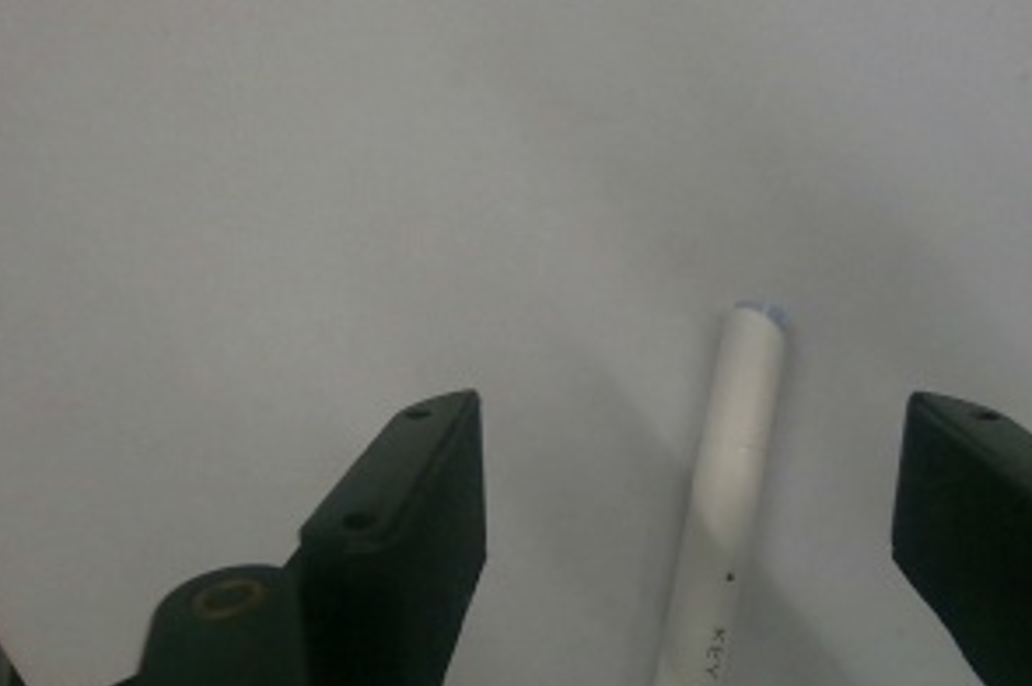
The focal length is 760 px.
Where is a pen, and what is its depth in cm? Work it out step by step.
Location: (704, 621)
Edge pixels: (676, 557), (741, 569)
Size in the image = sqrt((741 - 676)^2 + (569 - 557)^2) = 66 px
Physical size: about 1.2 cm
Depth = focal length * physical size / size in the image = 760 * 1.2 / 66 = 13.8 cm
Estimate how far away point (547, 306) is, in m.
0.159
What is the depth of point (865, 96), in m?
0.165
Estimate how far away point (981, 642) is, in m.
0.083
